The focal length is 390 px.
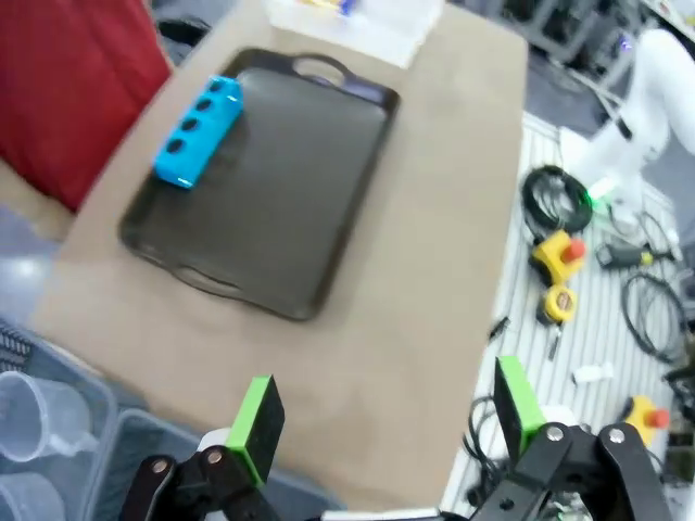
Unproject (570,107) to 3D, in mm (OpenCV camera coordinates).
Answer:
(1304, -941, 1946)

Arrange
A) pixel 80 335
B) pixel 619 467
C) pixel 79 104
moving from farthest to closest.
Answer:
pixel 79 104
pixel 80 335
pixel 619 467

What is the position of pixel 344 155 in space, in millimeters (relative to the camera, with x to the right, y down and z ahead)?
(-7, -161, 556)

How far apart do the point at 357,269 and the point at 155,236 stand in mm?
274

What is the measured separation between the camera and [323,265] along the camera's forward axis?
498 millimetres

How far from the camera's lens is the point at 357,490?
41.5cm

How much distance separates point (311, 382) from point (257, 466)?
1.170 ft

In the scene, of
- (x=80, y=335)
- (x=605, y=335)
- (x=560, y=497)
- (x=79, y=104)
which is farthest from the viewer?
(x=605, y=335)

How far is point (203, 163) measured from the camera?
51.2 cm

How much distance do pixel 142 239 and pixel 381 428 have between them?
39.1cm

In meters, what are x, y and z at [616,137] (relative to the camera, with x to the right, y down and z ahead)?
(0.520, -0.254, 0.618)

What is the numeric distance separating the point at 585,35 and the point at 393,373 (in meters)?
2.507

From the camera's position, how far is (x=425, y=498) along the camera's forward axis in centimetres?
41.9

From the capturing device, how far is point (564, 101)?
1957 millimetres

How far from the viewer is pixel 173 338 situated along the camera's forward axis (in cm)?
44.7

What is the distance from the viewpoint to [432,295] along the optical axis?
0.509 m

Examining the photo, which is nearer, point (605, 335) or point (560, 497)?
point (560, 497)

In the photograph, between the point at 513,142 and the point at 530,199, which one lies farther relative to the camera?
the point at 530,199

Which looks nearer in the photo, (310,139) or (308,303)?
(308,303)

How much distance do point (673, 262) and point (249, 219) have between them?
0.992m

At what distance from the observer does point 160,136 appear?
0.534 m

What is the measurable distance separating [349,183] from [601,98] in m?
2.416

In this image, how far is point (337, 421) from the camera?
441 mm
